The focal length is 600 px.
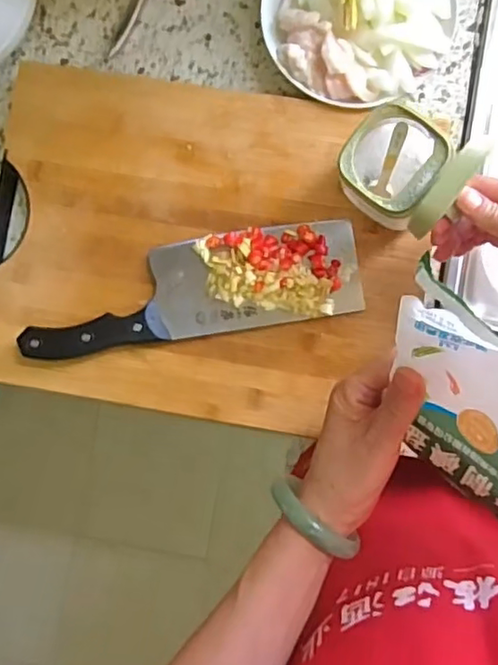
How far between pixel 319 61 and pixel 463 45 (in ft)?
0.452

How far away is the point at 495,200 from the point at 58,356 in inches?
15.13

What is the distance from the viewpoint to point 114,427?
140.3 cm

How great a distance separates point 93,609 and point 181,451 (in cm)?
40.2

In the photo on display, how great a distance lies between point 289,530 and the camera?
0.368 metres

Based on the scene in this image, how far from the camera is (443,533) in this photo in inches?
17.09

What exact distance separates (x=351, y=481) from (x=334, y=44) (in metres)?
0.360

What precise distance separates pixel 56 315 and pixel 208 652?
0.320 meters

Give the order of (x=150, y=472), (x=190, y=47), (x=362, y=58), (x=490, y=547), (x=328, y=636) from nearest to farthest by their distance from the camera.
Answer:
(x=328, y=636) < (x=490, y=547) < (x=362, y=58) < (x=190, y=47) < (x=150, y=472)

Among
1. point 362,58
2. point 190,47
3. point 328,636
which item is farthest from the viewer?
point 190,47

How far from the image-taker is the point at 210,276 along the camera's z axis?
51.9 centimetres

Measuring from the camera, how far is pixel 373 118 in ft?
1.344

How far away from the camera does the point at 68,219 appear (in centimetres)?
54.9

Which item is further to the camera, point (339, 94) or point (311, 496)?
point (339, 94)

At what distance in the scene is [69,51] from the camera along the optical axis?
57.6 cm

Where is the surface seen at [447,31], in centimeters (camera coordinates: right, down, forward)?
(17.4, -26.4, 48.7)

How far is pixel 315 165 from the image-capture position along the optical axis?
0.504 meters

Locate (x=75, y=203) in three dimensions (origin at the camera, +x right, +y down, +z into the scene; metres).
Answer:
(-0.154, -0.117, 0.549)

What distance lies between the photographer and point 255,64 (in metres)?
0.543

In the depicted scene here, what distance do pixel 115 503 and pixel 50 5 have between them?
110.1 centimetres

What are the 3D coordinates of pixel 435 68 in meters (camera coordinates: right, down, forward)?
(0.163, -0.230, 0.487)

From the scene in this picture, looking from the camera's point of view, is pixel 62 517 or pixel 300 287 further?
pixel 62 517

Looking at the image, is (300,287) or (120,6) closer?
(300,287)
